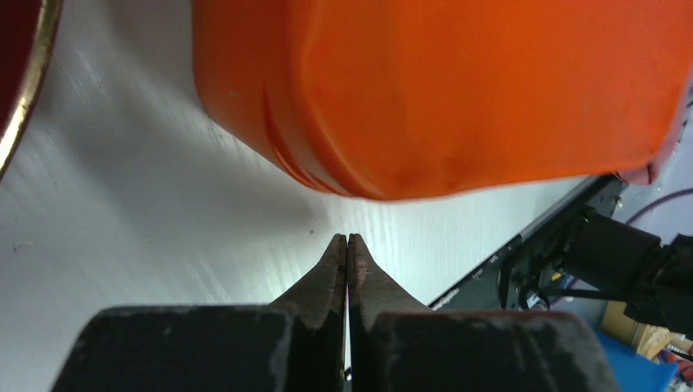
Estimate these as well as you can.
Please tell me the depth of the point at (366, 230) as seen from the camera. (in inches) Just the number.
6.8
Would the point at (26, 284) be farther from the viewpoint than the point at (303, 138)?
yes
From where the camera stands, is the point at (548, 202) or the point at (471, 152) closer?
point at (471, 152)
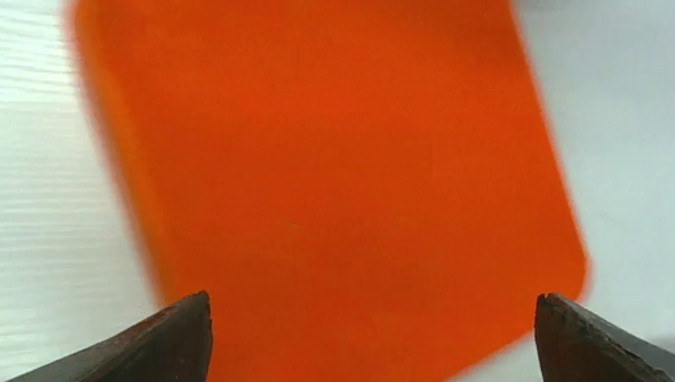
Please tell me the depth of the point at (399, 376) as seen from the camera. (in inches) Just the number.
8.5
Would the point at (303, 318) be farther from the viewpoint than the point at (20, 82)?
no
From where the camera stands, is the point at (74, 220) or the point at (267, 99) closer?
point at (267, 99)
